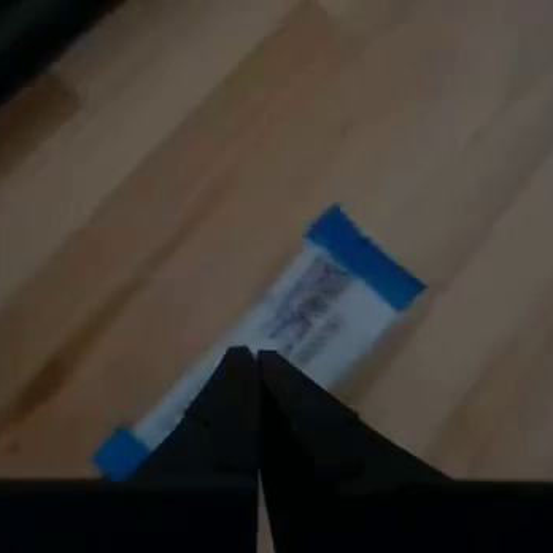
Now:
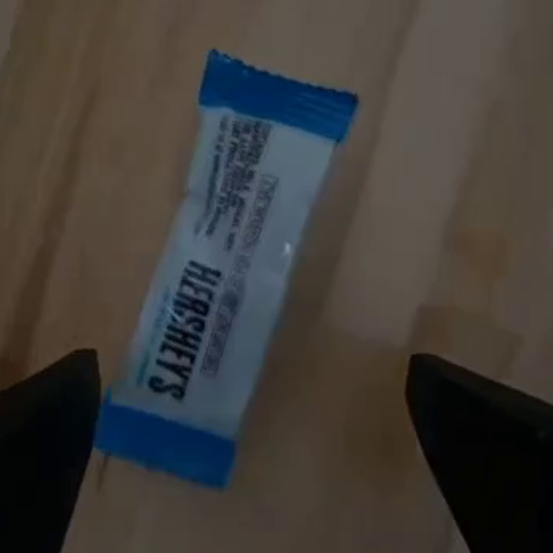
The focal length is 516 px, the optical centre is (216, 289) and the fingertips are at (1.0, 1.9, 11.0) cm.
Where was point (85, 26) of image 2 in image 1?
[244, 138]
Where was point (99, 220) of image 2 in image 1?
[184, 285]
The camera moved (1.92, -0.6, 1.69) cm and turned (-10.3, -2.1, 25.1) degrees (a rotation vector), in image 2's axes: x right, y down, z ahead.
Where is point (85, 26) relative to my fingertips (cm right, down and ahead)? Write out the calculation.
In image 1: (244, 138)
Lens distortion: small
Without the rotation = (244, 138) rotated by (10.3, 2.1, -25.1) degrees = (172, 32)
Disparity in x = 172 - 85 = 87 px
Pixels from centre = 172 - 216 = -44 px
Depth = (focal length · move right - pixels from centre · move ahead) / disparity = (516 · 1.92 - (-44) · 1.69) / 87 = (990.72 - (-74.36)) / 87 = 1065.08 / 87 = 12.2 cm
Right of the camera = (x - centre x) · depth / focal length = (85 - 216) · 12.2 / 516 = -3.1 cm
Down from the camera = (y - centre y) · depth / focal length = (26 - 289) · 12.2 / 516 = -6.2 cm
From the fingertips = (right, down, depth) - fingertips = (-3.1, -6.2, 12.2) - (1.0, 1.9, 11.0) = (-4.1, -8.1, 1.2) cm
If I closed now, would that point be between the fingertips? no
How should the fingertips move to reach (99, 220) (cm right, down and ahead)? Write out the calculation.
In image 1: (184, 285)
Lens distortion: small
Without the rotation = (184, 285) rotated by (10.3, 2.1, -25.1) degrees = (183, 204)
Disparity in x = 183 - 99 = 84 px
Pixels from centre = 183 - 216 = -33 px
Depth = (focal length · move right - pixels from centre · move ahead) / disparity = (516 · 1.92 - (-33) · 1.69) / 84 = (990.72 - (-55.77)) / 84 = 1046.49 / 84 = 12.5 cm
Right of the camera = (x - centre x) · depth / focal length = (99 - 216) · 12.5 / 516 = -2.8 cm
Down from the camera = (y - centre y) · depth / focal length = (220 - 289) · 12.5 / 516 = -1.7 cm
From the fingertips = (right, down, depth) - fingertips = (-2.8, -1.7, 12.5) - (1.0, 1.9, 11.0) = (-3.8, -3.6, 1.5) cm
If I closed now, would that point be between the fingertips? no
